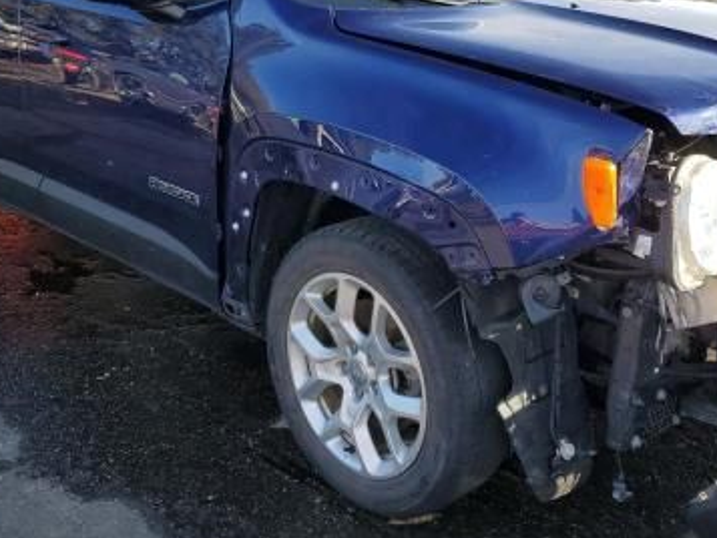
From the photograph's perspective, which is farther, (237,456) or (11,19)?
(11,19)

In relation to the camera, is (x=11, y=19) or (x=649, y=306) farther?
(x=11, y=19)

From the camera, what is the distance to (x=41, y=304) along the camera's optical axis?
4.77m

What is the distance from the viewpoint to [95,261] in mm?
5317

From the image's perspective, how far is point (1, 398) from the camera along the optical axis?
12.8 ft

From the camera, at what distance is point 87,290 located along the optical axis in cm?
494

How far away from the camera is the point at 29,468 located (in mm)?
3419

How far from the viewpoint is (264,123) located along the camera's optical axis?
3.06 m

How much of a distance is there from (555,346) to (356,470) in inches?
30.3

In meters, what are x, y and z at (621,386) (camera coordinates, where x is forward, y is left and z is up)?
(2.56, -0.63, -0.28)

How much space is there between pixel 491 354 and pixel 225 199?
1042mm

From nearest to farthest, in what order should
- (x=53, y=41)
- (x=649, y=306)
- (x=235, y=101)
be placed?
(x=649, y=306)
(x=235, y=101)
(x=53, y=41)

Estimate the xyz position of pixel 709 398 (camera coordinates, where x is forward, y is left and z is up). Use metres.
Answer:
(2.64, -0.87, -0.32)

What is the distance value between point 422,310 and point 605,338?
1.53 ft

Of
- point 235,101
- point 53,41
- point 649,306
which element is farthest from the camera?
point 53,41

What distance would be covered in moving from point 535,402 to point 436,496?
412mm

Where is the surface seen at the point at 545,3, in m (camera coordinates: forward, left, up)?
(3.27, -0.58, 0.83)

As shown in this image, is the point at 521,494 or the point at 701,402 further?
the point at 521,494

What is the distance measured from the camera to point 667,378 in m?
2.62

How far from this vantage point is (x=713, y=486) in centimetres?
231

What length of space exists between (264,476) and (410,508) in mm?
587

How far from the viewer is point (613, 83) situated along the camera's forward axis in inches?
96.0

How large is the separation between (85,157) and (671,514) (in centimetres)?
236
